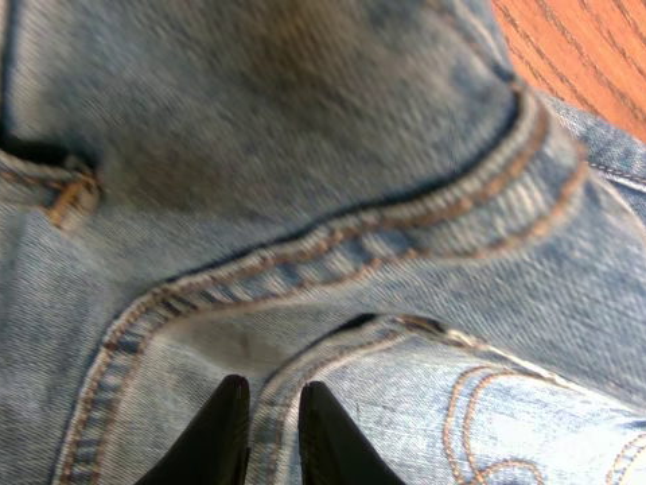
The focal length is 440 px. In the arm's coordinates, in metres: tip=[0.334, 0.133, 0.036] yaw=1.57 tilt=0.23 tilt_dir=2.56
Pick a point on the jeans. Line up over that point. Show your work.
Jeans: pixel (187, 190)
Where the gripper would land: (257, 319)
Offset right in the picture ~ -0.019 m
Offset up in the picture ~ 0.040 m
Picture right, in the arm's axes = (cos(yaw), sin(yaw)) = (cos(1.57), sin(1.57)) = (0.001, 1.000)
Picture up, in the arm's axes = (-sin(yaw), cos(yaw)) = (-1.000, 0.001)
Move = offset right * picture right + offset up * picture up = -0.019 * (0.001, 1.000) + 0.040 * (-1.000, 0.001) = (-0.040, -0.019) m
New position = tip + move = (0.334, 0.133) + (-0.040, -0.019) = (0.294, 0.114) m
Distance to move = sqrt((-0.040)**2 + (-0.019)**2) = 0.044 m
Lined up before moving (within 0.02 m)? 0.044 >= 0.02, so no
